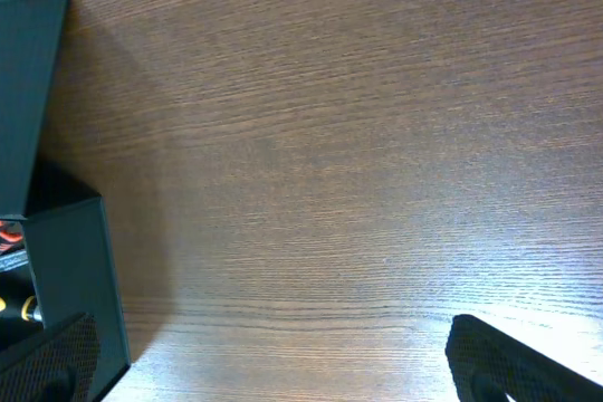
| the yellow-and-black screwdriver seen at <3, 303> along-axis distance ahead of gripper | 7.9 in |
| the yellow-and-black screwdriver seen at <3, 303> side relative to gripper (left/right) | Left |
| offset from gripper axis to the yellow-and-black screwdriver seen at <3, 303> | Left: 10.3 in and down: 6.5 in |
